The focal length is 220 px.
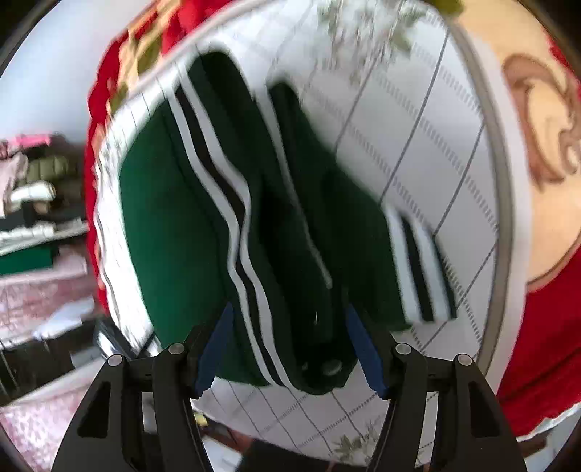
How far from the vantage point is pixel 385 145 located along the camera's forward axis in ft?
0.481

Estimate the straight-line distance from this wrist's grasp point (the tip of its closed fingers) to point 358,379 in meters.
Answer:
0.126

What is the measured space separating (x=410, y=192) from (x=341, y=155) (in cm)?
6.2

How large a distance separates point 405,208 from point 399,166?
3.2 cm

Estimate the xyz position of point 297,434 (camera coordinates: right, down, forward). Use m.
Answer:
(0.013, 0.260, 0.231)

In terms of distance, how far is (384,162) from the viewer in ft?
0.490

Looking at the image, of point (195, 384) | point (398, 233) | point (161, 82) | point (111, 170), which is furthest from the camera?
point (111, 170)

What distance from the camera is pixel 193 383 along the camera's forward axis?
0.061 m

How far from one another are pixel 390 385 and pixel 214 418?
1.432ft

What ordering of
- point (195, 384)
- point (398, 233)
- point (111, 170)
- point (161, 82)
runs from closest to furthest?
point (195, 384), point (398, 233), point (161, 82), point (111, 170)

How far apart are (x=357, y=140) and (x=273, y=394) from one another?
0.953ft

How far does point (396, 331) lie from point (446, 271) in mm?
62

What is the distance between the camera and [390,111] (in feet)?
0.454

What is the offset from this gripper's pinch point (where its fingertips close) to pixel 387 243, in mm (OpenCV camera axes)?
(67, -39, 14)

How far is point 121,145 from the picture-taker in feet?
1.196

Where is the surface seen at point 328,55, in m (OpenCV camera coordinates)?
(0.038, -0.181, 0.153)

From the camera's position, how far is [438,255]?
0.137 m

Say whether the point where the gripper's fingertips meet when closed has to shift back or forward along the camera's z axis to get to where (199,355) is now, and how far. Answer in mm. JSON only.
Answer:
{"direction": "back", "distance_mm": 57}

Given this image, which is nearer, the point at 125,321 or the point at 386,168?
the point at 386,168

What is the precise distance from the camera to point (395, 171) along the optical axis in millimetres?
146

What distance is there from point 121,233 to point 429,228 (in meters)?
0.520

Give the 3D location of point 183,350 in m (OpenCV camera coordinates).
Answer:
(-0.040, 0.040, 0.073)

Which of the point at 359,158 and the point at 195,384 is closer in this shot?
the point at 195,384

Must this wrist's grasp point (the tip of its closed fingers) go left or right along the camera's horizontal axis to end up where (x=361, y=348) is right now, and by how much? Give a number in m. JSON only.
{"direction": "right", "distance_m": 0.031}

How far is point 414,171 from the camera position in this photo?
0.139m

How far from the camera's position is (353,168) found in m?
0.163

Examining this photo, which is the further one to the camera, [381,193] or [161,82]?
[161,82]
